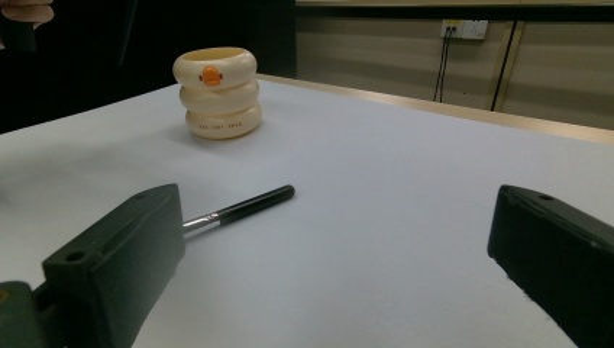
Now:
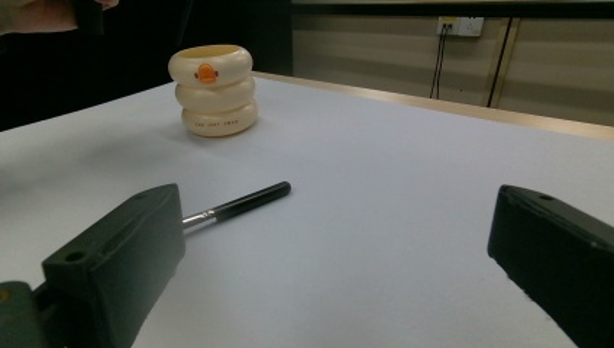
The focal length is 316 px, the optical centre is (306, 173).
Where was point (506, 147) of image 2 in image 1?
[510, 151]
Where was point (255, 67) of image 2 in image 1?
[259, 69]
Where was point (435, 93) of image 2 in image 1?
[438, 96]
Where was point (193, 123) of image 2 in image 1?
[197, 126]
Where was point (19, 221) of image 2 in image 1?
[24, 222]
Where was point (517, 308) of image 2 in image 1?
[522, 315]
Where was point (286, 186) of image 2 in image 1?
[290, 189]
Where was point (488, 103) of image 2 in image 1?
[492, 107]
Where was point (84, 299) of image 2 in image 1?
on the gripper
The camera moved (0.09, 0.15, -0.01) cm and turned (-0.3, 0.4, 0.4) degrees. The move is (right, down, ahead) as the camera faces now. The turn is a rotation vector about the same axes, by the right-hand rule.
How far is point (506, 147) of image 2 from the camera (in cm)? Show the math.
Same point in image 1: (510, 151)
Lens distortion: small
Corrected for the turn = (510, 151) rotated by (0.3, -0.4, -0.4) degrees = (507, 148)
Parallax in x = 507 - 506 = 1 px, too small to triangulate
Depth ≈ 34.4 cm
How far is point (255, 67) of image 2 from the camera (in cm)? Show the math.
Same point in image 1: (259, 69)
Lens distortion: small
Corrected for the turn = (259, 69) rotated by (0.3, -0.4, -0.4) degrees = (256, 67)
Parallax in x = 256 - 255 = 1 px, too small to triangulate
Depth ≈ 133.8 cm
